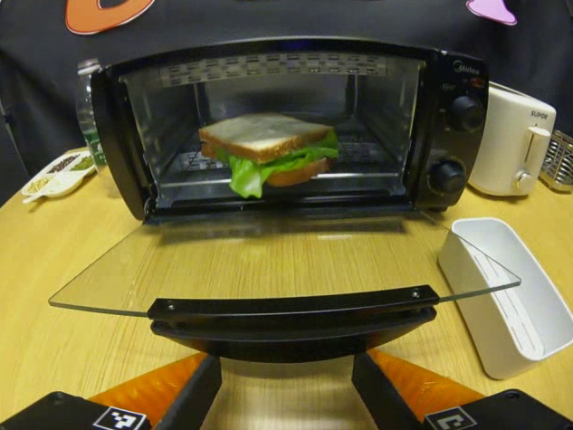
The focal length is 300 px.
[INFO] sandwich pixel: 266,147
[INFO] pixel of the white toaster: 512,139
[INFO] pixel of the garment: not in this picture
